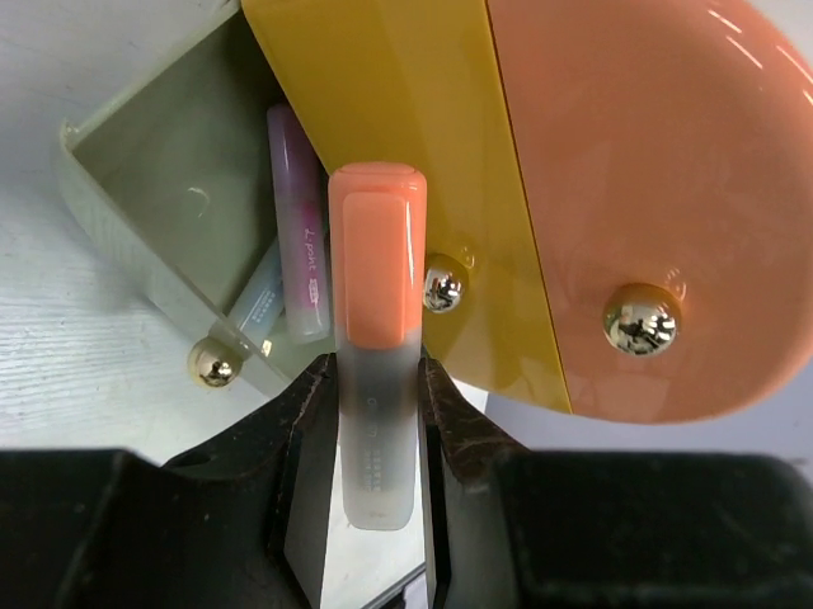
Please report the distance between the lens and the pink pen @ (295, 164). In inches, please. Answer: Approx. 9.4 inches
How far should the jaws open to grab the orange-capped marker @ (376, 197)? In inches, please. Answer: Approx. 0.9 inches
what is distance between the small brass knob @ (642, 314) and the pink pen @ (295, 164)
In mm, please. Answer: Approx. 167 millimeters
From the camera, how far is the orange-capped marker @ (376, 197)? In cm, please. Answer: Approx. 11.6 centimeters
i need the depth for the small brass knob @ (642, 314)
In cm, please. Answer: Approx. 15.1 centimeters
